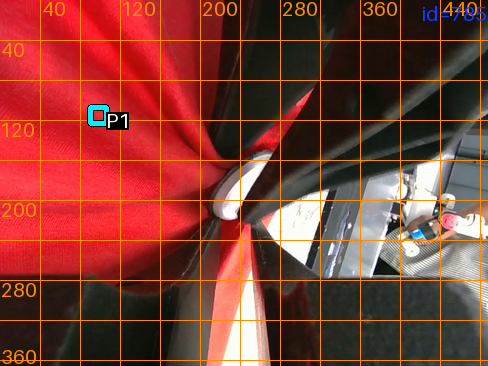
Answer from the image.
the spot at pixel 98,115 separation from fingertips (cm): 8.5
